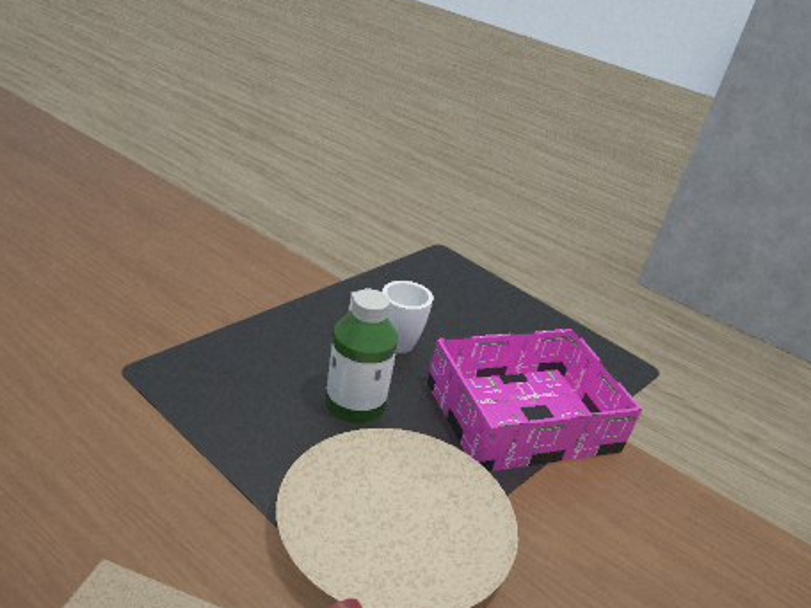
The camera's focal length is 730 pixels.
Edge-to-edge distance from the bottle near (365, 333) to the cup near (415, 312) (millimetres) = 56
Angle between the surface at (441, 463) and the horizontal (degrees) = 27
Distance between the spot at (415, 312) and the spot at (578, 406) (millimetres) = 182
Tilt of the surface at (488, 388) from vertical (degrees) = 90
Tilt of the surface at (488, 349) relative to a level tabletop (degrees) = 90
